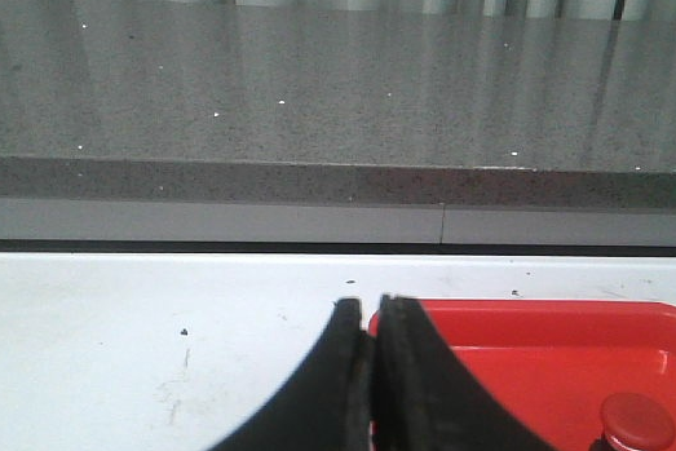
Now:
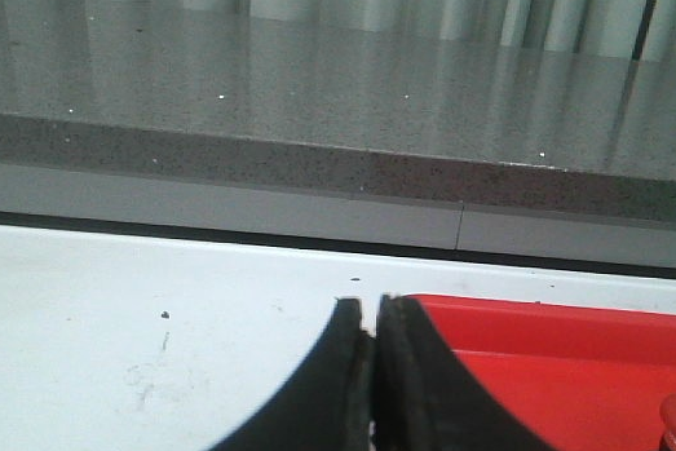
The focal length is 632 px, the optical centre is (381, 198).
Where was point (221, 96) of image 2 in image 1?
[216, 113]
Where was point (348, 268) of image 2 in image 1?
[343, 271]
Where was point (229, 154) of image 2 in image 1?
[227, 177]
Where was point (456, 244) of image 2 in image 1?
[441, 239]
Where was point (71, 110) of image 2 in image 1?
[80, 146]
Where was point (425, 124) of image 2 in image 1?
[407, 127]
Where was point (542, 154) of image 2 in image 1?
[515, 153]
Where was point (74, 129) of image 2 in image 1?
[85, 166]
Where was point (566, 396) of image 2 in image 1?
[536, 383]
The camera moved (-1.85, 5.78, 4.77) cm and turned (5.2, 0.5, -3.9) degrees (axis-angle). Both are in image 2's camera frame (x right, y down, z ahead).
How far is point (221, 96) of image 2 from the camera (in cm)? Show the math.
Match in image 1: (216, 113)
Lens distortion: small
With the camera's turn undone = (216, 113) rotated by (-5.2, -0.5, 3.9) degrees = (216, 160)
Shift in y = 160 - 96 = 64 px
Pixels from centre = 160 - 198 = -38 px
Depth = (focal length * move down - pixels from centre * move ahead) / shift = (632 * 5.78 - (-38) * 4.77) / 64 = (3652.96 - (-181.26)) / 64 = 3834.22 / 64 = 59.9 cm
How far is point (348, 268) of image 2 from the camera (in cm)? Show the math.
Match in image 1: (343, 271)
Lens distortion: small
With the camera's turn undone = (343, 271) rotated by (-5.2, -0.5, 3.9) degrees = (330, 327)
Shift in y = 327 - 268 = 59 px
Pixels from centre = 327 - 198 = 129 px
Depth = (focal length * move down - pixels from centre * move ahead) / shift = (632 * 5.78 - 129 * 4.77) / 59 = (3652.96 - 615.33) / 59 = 3037.63 / 59 = 51.5 cm
